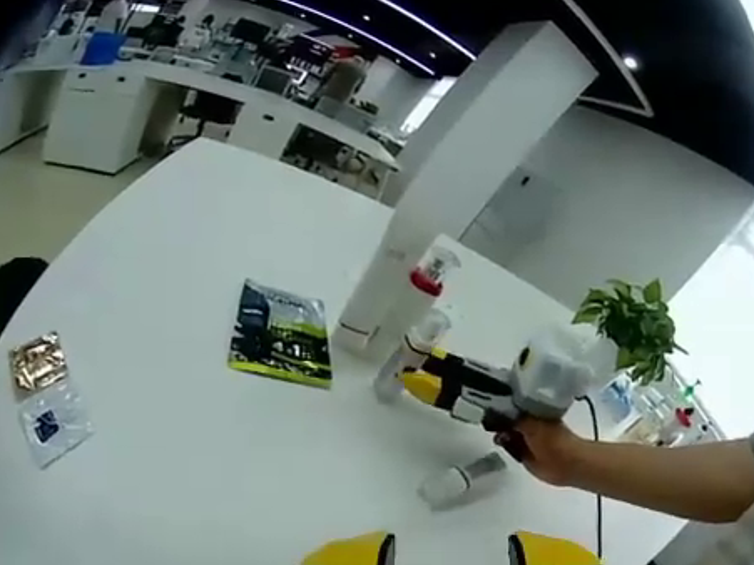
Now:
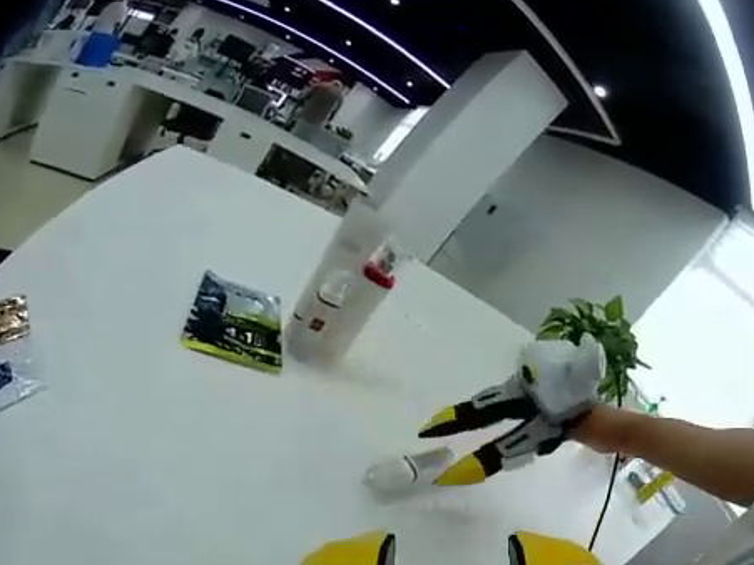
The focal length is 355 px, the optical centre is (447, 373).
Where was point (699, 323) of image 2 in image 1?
[734, 302]
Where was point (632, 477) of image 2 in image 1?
hidden
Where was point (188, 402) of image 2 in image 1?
[242, 429]
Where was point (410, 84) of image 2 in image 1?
[433, 55]
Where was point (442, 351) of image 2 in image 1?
[485, 342]
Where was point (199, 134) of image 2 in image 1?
[220, 118]
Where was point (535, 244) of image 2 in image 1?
[570, 217]
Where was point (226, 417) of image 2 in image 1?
[282, 441]
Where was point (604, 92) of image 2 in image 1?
[634, 64]
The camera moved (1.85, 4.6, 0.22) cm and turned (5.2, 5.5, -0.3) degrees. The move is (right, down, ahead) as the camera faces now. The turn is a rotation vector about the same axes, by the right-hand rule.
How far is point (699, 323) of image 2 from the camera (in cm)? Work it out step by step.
In image 1: (734, 302)
Lens distortion: too large to triangulate
Estimated depth ≈ 206.9 cm
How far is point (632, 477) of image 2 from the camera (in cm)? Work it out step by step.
In image 1: hidden, so can't triangulate
Estimated depth ≈ 95.3 cm
